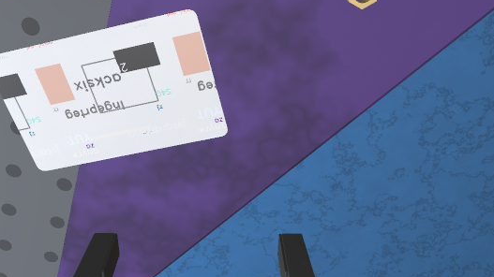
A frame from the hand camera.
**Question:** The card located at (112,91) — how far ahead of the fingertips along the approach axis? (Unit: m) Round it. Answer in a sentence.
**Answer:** The remaining forward travel before the fingers are even with the card located at (112,91) is 0.03 m.

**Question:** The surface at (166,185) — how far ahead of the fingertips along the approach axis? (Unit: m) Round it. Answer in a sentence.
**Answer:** The remaining forward travel before the fingers are even with the surface at (166,185) is 0.03 m.

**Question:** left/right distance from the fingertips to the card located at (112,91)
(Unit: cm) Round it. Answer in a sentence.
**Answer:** The off-center distance of the card located at (112,91) from the gripper centerline is 3 cm left.

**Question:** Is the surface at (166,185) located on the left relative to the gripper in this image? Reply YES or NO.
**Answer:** YES

